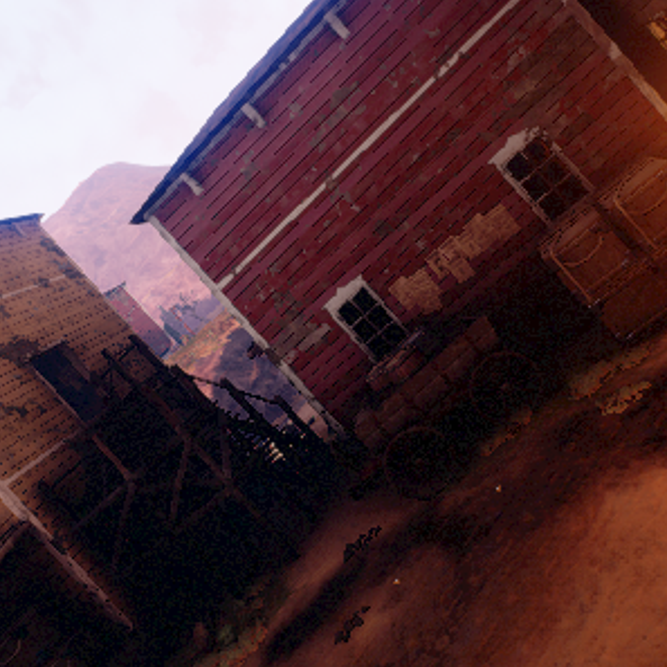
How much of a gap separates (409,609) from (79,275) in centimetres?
1624

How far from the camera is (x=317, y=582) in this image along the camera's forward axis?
12.0 m

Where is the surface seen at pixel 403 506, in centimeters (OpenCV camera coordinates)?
(114, 292, 1214)

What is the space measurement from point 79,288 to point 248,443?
355 inches

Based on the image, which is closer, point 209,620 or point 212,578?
point 209,620

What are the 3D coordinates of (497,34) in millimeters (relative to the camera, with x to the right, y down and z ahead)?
(2651, -4890, 12045)

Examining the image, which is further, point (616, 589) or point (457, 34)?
point (457, 34)

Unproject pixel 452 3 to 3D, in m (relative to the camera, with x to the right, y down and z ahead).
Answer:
(1.92, -5.42, 12.05)

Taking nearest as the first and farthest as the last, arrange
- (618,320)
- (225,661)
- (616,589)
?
(616,589)
(618,320)
(225,661)

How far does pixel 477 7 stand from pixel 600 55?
2.11 metres

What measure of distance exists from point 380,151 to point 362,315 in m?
3.17

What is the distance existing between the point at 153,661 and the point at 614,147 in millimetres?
13092

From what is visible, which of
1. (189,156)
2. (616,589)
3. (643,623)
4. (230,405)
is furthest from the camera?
(230,405)

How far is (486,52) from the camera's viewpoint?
1214 centimetres

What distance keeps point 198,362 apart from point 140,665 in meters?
26.3

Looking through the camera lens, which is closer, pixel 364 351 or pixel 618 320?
pixel 618 320

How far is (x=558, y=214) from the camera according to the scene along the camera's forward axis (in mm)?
12956

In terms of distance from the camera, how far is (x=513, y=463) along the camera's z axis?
33.7 ft

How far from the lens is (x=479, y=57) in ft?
40.0

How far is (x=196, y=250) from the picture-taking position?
558 inches

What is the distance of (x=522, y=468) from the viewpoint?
391 inches

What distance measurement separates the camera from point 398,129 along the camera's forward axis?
503 inches

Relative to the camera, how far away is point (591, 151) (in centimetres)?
1221
